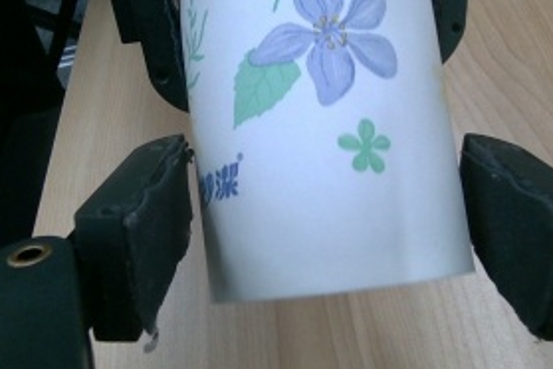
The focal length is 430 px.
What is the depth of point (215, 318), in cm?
17.3
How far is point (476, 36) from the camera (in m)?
0.231
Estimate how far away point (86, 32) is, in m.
0.296
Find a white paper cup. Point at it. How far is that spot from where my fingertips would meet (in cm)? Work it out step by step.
Where the fingertips would meet: at (322, 173), depth ~ 11.2 cm
White paper cup: at (331, 187), depth ~ 6.8 cm
Ahead = object depth - fingertip depth = 6.8 - 11.2 = -4.4 cm
Right of the fingertips ~ -0.2 cm
Down from the fingertips ~ -0.1 cm
Total distance = sqrt(ahead**2 + right**2 + down**2) = sqrt((-4.4)**2 + (-0.2)**2 + (-0.1)**2) = 4.4 cm
